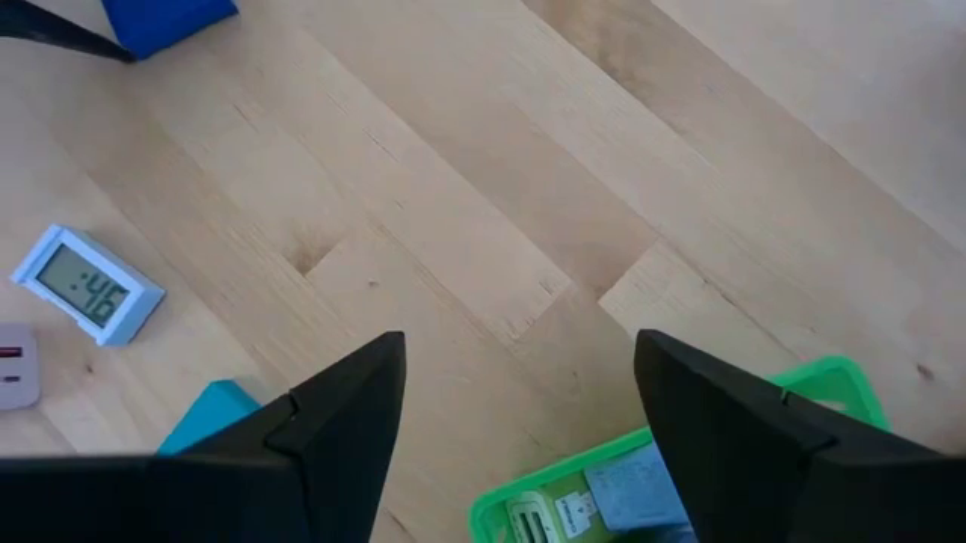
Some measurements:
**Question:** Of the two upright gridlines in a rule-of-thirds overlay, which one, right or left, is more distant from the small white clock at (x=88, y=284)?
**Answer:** Right.

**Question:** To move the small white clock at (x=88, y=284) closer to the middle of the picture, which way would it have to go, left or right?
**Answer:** Right.

